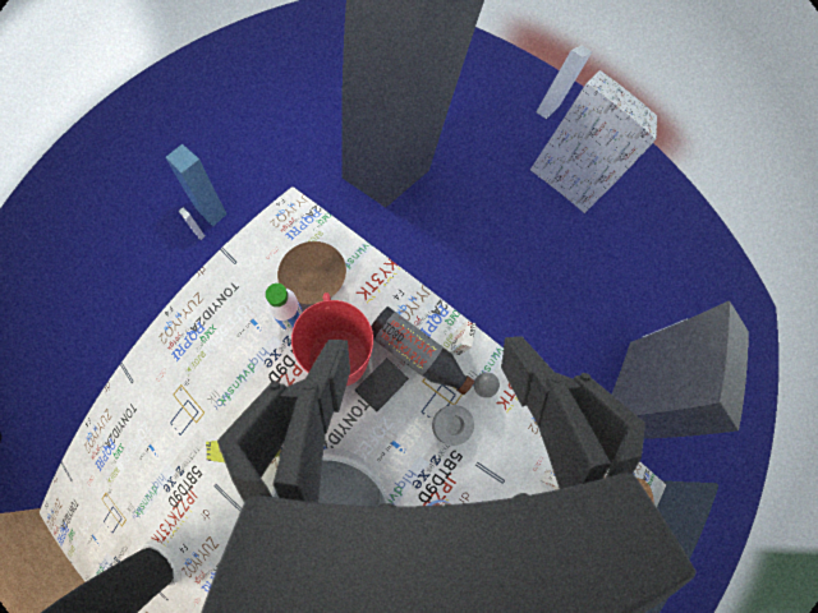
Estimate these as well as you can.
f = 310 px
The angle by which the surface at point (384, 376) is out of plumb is 90°.
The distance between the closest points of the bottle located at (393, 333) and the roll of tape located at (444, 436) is 0.7 inches.
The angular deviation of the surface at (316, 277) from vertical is 90°.
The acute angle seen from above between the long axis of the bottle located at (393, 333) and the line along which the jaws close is 37°.
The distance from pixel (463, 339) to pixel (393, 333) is 4.1 inches.
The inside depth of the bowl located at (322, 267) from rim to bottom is 1.1 inches.
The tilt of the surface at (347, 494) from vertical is 90°.
